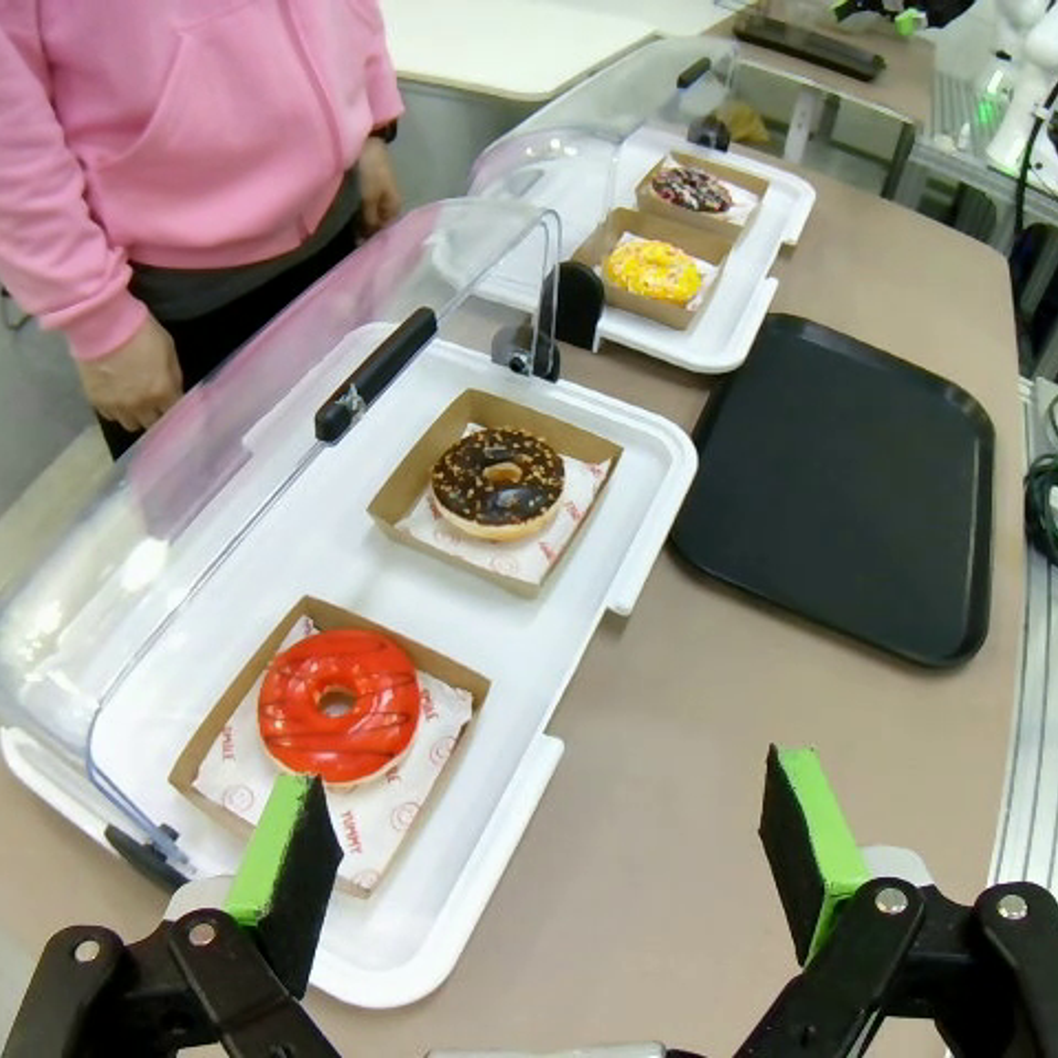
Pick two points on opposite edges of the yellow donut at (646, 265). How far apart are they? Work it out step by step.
True span ~ 9.0 cm
Opposite edges: (610, 255), (700, 285)
Span in the image = sqrt((700 - 610)**2 + (285 - 255)**2) = 95 px
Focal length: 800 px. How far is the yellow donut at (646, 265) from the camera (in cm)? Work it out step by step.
Depth = focal length * true span / span in the image = 800 * 9.0 / 95 = 75.8 cm
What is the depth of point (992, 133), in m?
1.441
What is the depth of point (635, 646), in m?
0.508
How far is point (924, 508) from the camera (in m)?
0.604
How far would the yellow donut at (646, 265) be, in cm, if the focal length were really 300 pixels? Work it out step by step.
Depth = focal length * true span / span in the image = 300 * 9.0 / 95 = 28.4 cm
